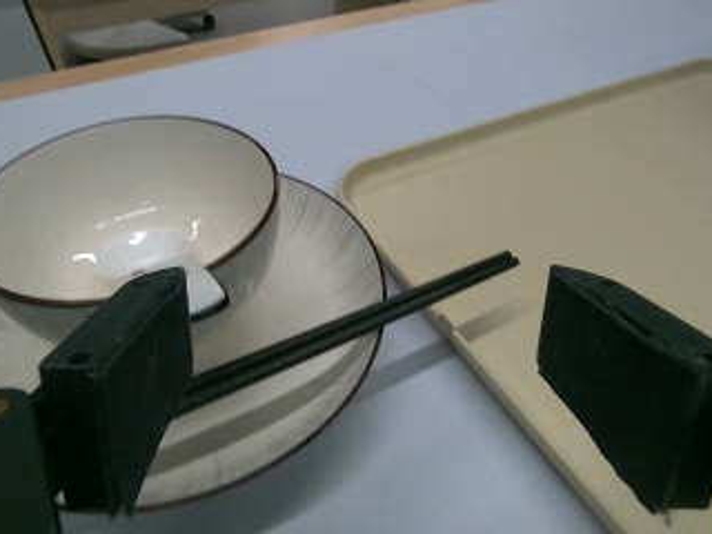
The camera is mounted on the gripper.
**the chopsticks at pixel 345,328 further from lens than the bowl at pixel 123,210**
No.

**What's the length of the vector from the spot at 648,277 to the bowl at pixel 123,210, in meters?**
0.262 meters.

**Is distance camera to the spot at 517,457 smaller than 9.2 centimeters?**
No.

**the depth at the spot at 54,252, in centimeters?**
19.0 centimeters.

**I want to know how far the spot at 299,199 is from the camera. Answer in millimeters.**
254 millimeters.

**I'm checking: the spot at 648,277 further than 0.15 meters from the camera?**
Yes.

